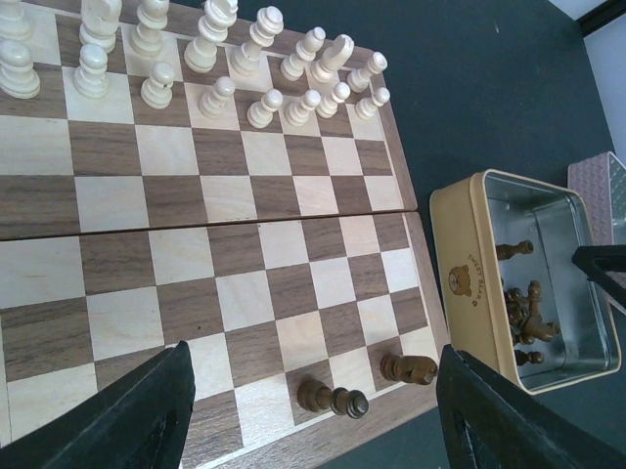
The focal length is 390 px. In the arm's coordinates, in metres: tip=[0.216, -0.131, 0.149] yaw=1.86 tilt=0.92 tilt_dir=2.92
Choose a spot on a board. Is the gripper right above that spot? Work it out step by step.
Board: pixel (245, 283)
Where the gripper would land: (188, 365)
Offset right in the image ≈ 0.027 m
Offset up in the image ≈ 0.044 m
Image right, in the arm's axes = (cos(yaw), sin(yaw)) = (cos(1.86), sin(1.86)) = (-0.285, 0.958)
Image up, in the arm's axes = (-sin(yaw), cos(yaw)) = (-0.958, -0.285)
Move = offset right × image right + offset up × image up = 0.027 × (-0.285, 0.958) + 0.044 × (-0.958, -0.285) = (-0.050, 0.013) m
Target = tip + move = (0.216, -0.131) + (-0.050, 0.013) = (0.166, -0.118) m
Distance to move = √((-0.050)² + 0.013²) = 0.052 m
Lined up (within 0.02 m)? 0.052 ≥ 0.02, so no
